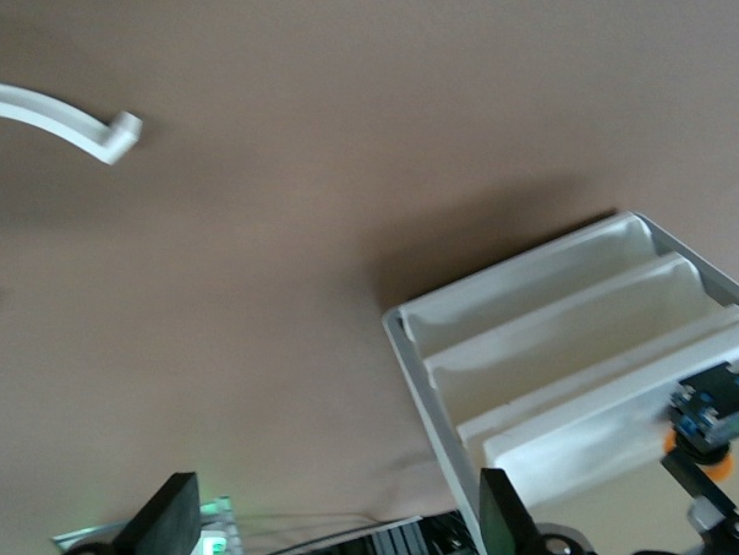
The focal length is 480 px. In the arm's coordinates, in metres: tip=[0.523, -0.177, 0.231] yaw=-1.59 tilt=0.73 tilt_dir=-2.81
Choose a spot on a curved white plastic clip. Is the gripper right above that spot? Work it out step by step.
Curved white plastic clip: at (3, 101)
Where the gripper would land: (251, 165)
Gap right in the image ≈ -0.118 m
Gap up in the image ≈ 0.067 m
Image right, in the arm's axes = (cos(yaw), sin(yaw)) = (cos(-1.59), sin(-1.59)) = (-0.019, -1.000)
Image up, in the arm's axes = (-sin(yaw), cos(yaw)) = (1.000, -0.019)
Move = gap right * image right + gap up * image up = -0.118 * (-0.019, -1.000) + 0.067 * (1.000, -0.019) = (0.069, 0.117) m
New position = tip + move = (0.523, -0.177) + (0.069, 0.117) = (0.592, -0.060) m
Length of the move = sqrt(0.069^2 + 0.117^2) = 0.136 m
Lined up (within 0.02 m)? 0.136 >= 0.02, so no
